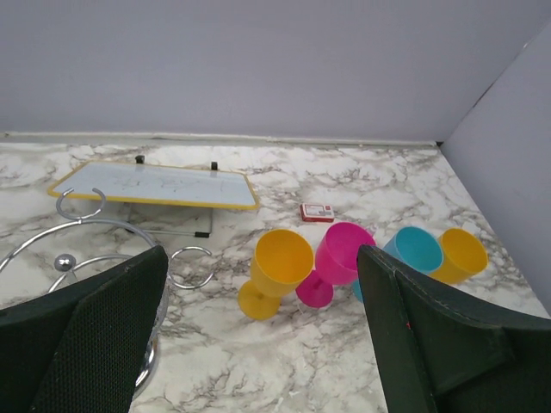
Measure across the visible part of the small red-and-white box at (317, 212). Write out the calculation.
Physical size ≈ 7.3 cm
Opposite edges: (300, 212), (333, 213)
Apparent size = √((333 − 300)² + (213 − 212)²) = 33 px
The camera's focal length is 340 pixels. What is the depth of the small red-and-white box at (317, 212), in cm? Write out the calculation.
Distance from the camera = focal length × physical size ÷ apparent size = 340 × 7.3 ÷ 33 = 75.2 cm
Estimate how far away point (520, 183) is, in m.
0.83
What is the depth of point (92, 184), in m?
0.50
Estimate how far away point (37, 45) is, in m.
0.55
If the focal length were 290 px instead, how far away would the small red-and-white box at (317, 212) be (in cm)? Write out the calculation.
Distance from the camera = focal length × physical size ÷ apparent size = 290 × 7.3 ÷ 33 = 64.2 cm
